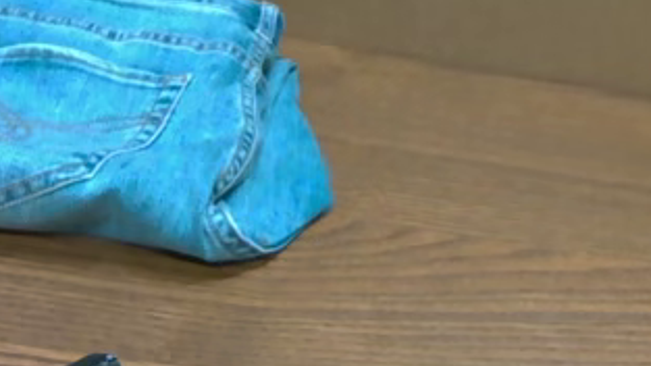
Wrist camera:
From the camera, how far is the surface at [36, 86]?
41.2 centimetres, roughly.
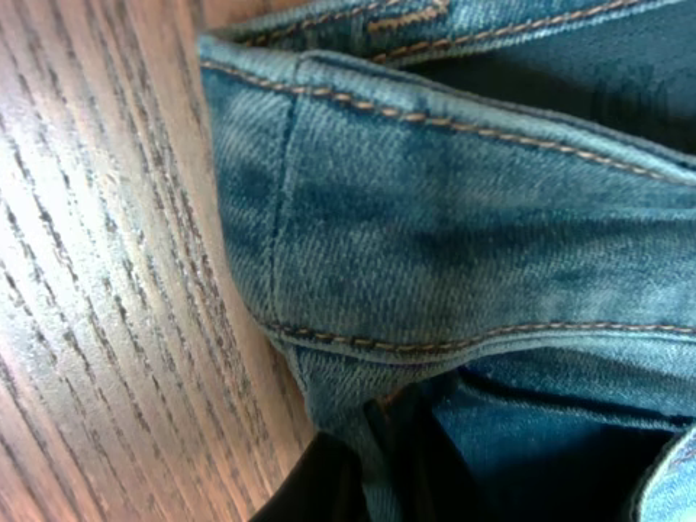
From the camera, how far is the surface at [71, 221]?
7.8 centimetres, roughly.
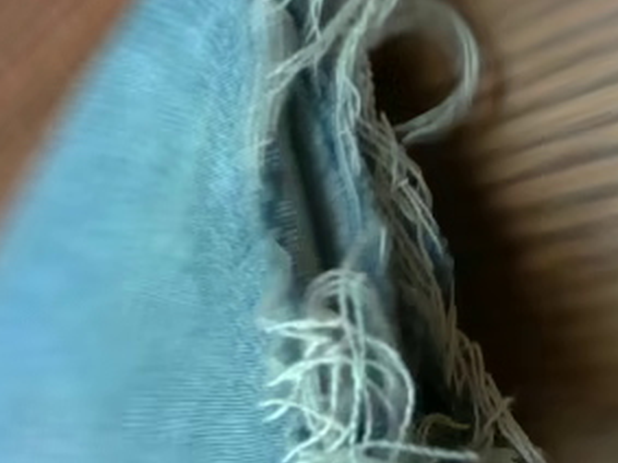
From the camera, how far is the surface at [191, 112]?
14.4 centimetres, roughly.
